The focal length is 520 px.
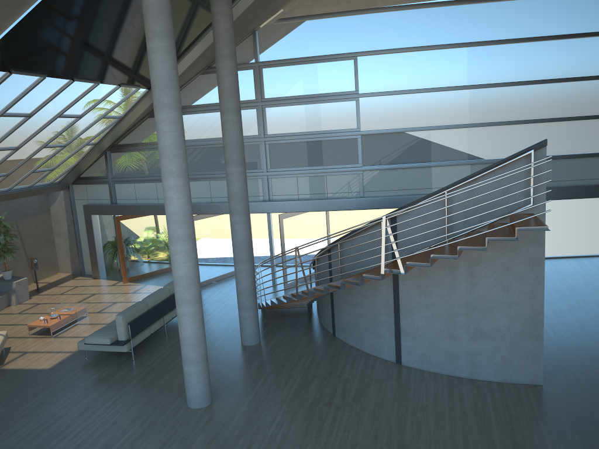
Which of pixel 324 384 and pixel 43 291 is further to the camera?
pixel 43 291

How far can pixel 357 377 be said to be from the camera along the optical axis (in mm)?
8398

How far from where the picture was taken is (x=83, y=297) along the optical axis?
1390 centimetres

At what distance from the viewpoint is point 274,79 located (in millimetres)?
12959

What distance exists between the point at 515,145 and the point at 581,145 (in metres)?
1.55

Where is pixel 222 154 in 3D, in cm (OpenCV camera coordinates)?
(-203, -185, 1370)

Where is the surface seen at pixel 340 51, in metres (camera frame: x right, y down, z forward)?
(1.00, -4.17, 12.52)

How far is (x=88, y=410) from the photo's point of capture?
792 cm

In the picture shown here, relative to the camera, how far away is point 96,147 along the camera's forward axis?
1393cm

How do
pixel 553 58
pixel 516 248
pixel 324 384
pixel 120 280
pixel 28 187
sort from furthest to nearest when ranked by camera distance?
pixel 120 280
pixel 28 187
pixel 553 58
pixel 324 384
pixel 516 248

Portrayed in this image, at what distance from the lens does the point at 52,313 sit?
1198 cm

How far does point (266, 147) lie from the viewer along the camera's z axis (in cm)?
1331

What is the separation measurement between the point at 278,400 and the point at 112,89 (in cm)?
753

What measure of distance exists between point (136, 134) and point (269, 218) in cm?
453

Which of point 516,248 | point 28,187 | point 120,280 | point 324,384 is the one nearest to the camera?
point 516,248

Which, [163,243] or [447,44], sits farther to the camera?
[163,243]

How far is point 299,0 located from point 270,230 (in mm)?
5738

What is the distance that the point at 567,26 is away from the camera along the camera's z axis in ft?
39.1

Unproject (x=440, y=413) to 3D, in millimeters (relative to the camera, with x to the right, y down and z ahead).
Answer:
(1960, 2618, 7198)

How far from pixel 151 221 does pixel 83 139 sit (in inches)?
133

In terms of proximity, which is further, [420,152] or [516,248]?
[420,152]

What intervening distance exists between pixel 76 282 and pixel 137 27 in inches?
354

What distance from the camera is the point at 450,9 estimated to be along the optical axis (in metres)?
12.0
